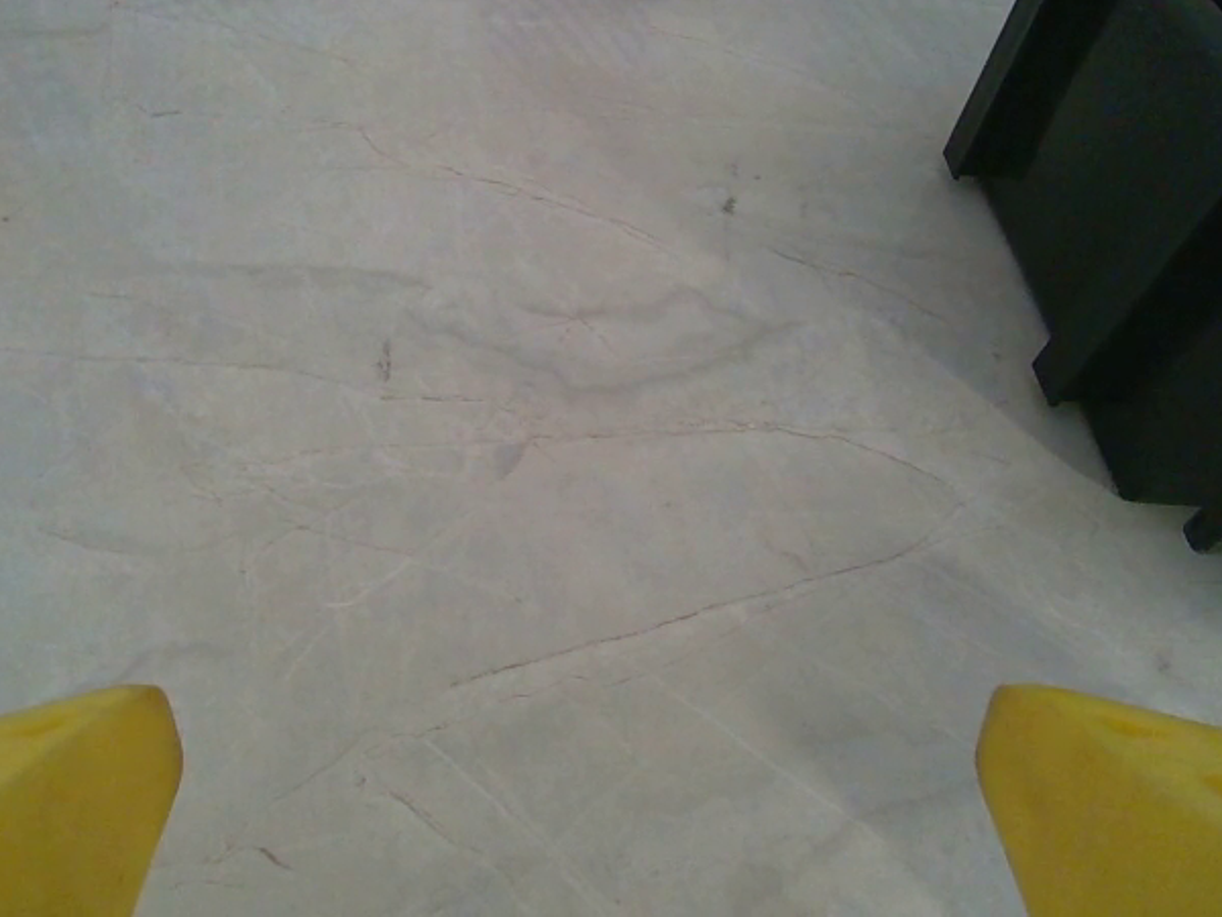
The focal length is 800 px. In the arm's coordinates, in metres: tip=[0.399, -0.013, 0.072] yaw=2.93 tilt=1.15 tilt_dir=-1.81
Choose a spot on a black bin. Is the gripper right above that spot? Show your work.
Black bin: at (1133, 245)
Where the gripper would land: (557, 844)
Offset right in the picture: about 0.119 m
Offset up in the picture: about 0.103 m
Picture right, in the arm's axes = (cos(yaw), sin(yaw)) = (cos(2.93), sin(2.93)) = (-0.978, 0.210)
Picture up, in the arm's axes = (-sin(yaw), cos(yaw)) = (-0.210, -0.978)
Move = offset right * picture right + offset up * picture up = 0.119 * (-0.978, 0.210) + 0.103 * (-0.210, -0.978) = (-0.138, -0.076) m
Target = tip + move = (0.399, -0.013) + (-0.138, -0.076) = (0.261, -0.089) m
Distance to move = sqrt((-0.138)^2 + (-0.076)^2) = 0.158 m
Lined up (within 0.02 m)? 0.158 >= 0.02, so no
